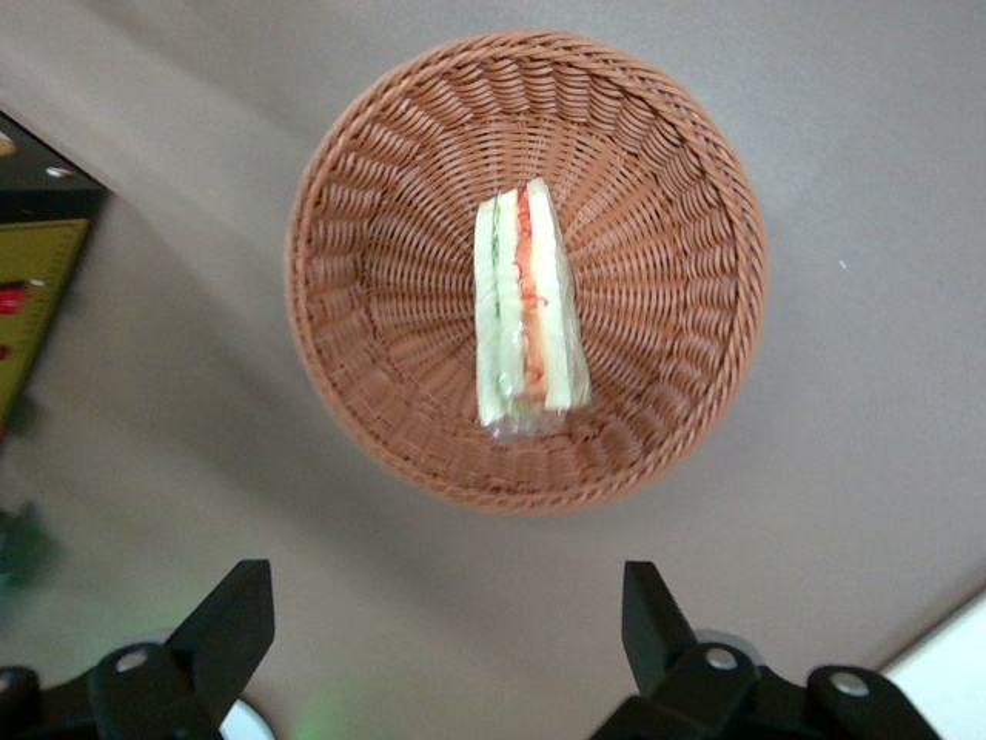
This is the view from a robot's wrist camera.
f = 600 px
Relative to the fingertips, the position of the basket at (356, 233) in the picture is higher.
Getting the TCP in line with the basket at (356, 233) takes 3.2 inches left and 4.3 inches up.
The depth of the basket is 15.9 inches.
